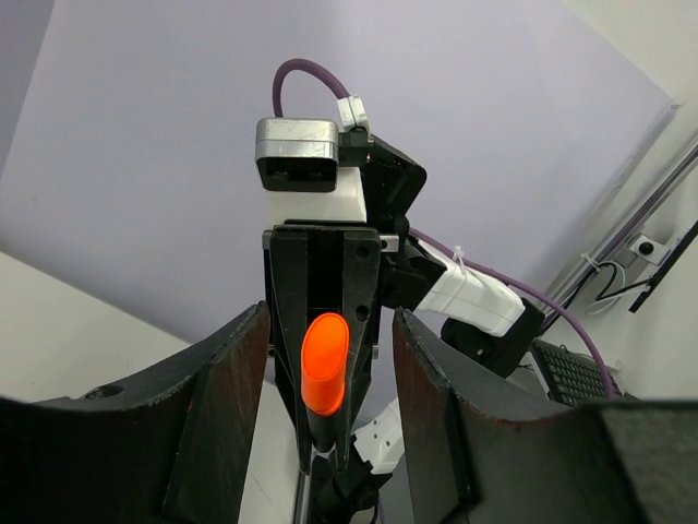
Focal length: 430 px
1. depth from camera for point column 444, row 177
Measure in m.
0.794 m
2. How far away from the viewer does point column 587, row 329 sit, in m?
0.982 m
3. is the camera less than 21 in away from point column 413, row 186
Yes
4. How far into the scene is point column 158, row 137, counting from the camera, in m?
0.743 m
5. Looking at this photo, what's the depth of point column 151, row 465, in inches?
2.4 in
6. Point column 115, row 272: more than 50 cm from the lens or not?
Yes
